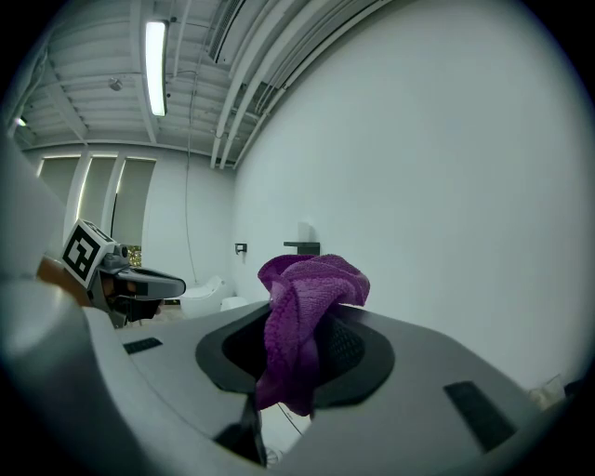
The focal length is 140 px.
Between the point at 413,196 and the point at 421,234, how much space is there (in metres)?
0.11

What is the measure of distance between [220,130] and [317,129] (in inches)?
60.83

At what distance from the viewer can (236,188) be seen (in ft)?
7.63

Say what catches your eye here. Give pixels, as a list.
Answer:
- cloth (311, 284)

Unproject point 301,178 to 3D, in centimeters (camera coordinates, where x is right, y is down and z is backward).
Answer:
(2.9, -31.3, -75.7)

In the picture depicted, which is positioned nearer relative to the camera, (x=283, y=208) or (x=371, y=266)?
(x=371, y=266)

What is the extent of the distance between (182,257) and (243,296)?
1.40 metres

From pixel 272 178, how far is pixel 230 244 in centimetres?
182.4

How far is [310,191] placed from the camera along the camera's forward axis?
0.69 metres

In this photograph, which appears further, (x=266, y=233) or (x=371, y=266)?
(x=266, y=233)

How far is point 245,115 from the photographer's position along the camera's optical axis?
150.4 centimetres

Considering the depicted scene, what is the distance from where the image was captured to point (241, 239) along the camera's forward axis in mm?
1732

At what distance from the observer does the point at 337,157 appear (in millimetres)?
556

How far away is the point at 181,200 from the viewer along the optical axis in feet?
6.69

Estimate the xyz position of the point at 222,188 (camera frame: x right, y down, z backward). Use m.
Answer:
(-1.400, -0.885, -2.428)

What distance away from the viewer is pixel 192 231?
2127 millimetres

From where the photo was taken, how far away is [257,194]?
4.356ft

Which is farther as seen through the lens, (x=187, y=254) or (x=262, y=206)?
(x=187, y=254)
